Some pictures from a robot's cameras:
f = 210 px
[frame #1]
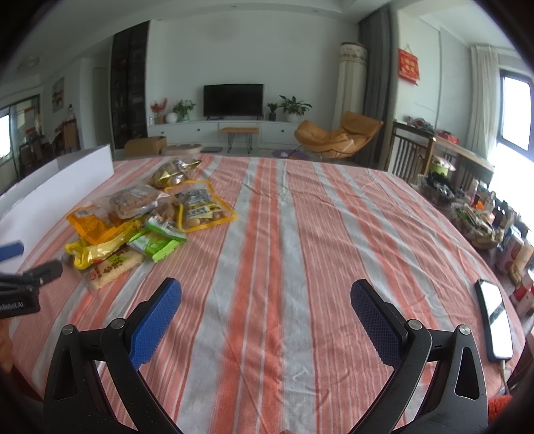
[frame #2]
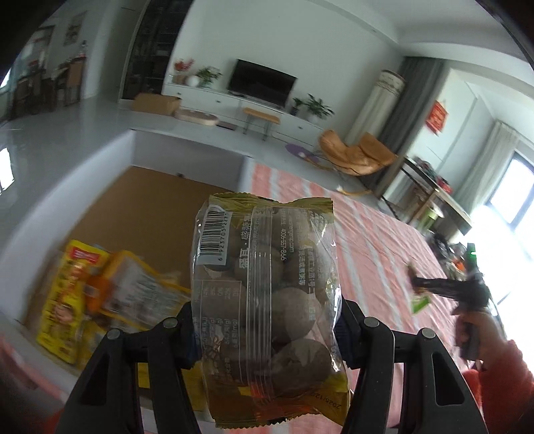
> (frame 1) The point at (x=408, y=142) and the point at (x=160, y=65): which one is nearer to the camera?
The point at (x=408, y=142) is nearer the lens.
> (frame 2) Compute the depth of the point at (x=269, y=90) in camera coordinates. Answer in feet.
7.7ft, roughly.
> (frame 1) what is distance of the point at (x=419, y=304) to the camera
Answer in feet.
Roughly 0.6ft.
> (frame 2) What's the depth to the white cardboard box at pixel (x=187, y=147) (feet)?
About 1.4ft.
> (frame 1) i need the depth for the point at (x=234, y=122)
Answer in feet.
Roughly 8.4ft from the viewpoint.
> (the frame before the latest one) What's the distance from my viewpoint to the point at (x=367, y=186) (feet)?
1.6ft.
